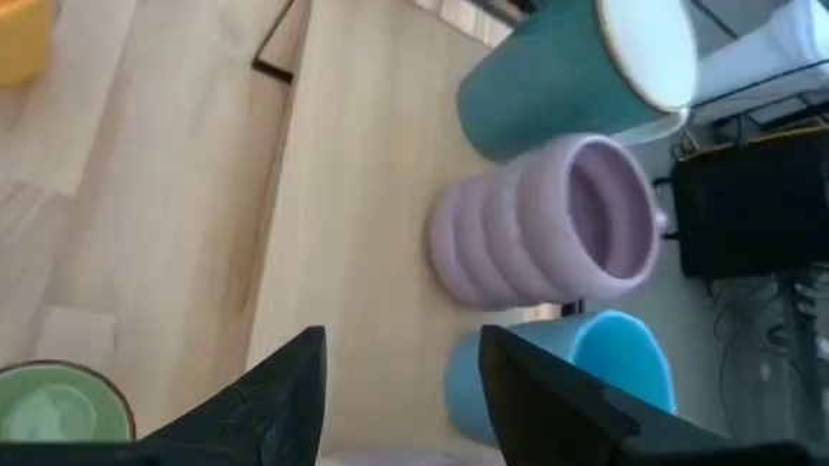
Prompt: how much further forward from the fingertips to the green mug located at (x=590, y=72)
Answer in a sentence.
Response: The forward offset of the green mug located at (x=590, y=72) from the gripper's fingertips along the approach axis is 17.2 cm.

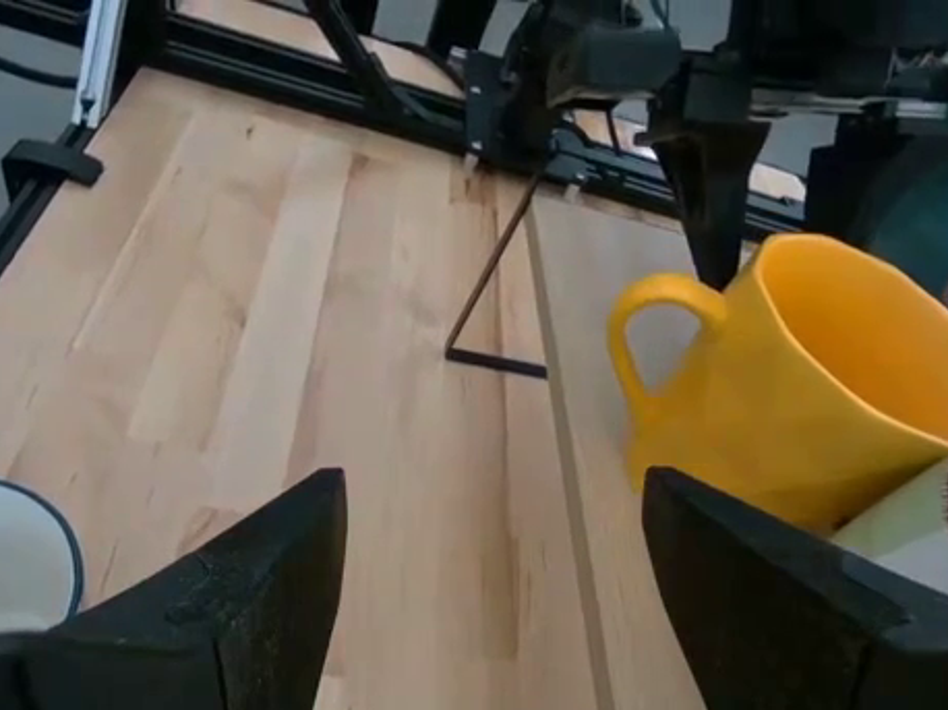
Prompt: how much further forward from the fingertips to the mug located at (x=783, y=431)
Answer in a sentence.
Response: The forward offset of the mug located at (x=783, y=431) from the gripper's fingertips along the approach axis is 9.2 cm.

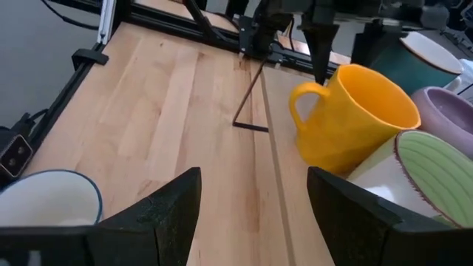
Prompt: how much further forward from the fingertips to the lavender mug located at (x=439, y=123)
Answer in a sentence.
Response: The forward offset of the lavender mug located at (x=439, y=123) from the gripper's fingertips along the approach axis is 12.1 cm.

